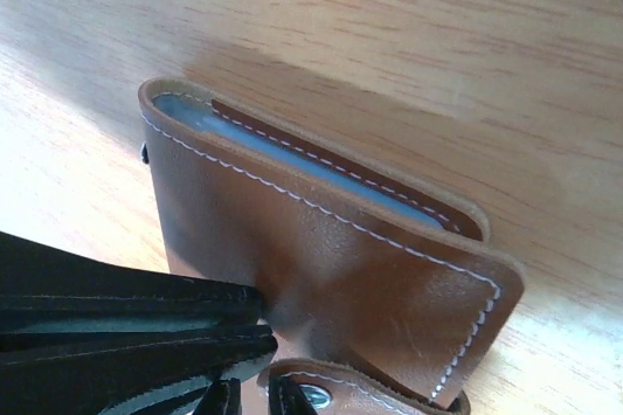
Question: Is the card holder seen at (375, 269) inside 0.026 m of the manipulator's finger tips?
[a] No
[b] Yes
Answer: [a] No

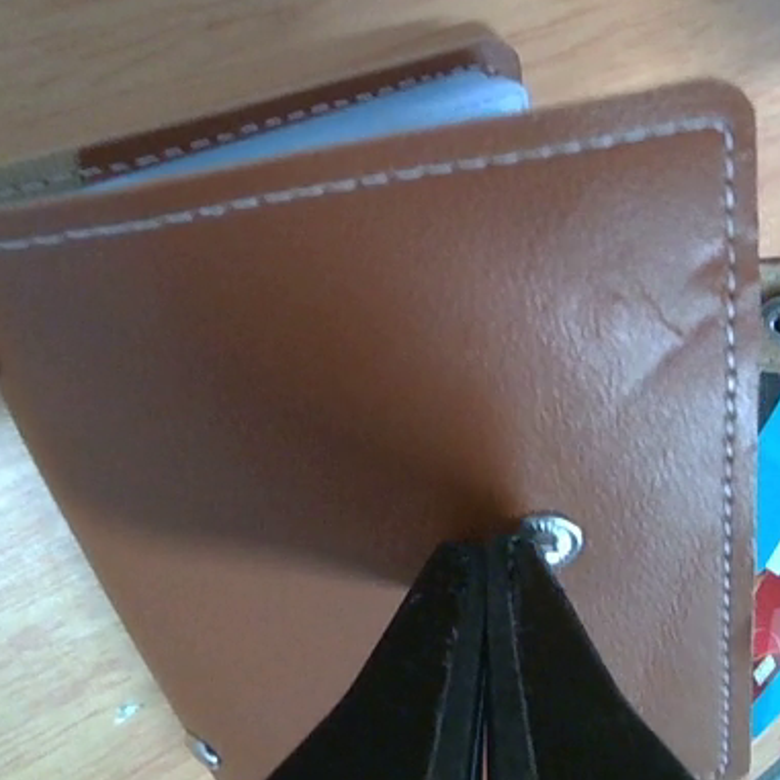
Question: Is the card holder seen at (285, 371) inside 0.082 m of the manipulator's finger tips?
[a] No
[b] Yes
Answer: [b] Yes

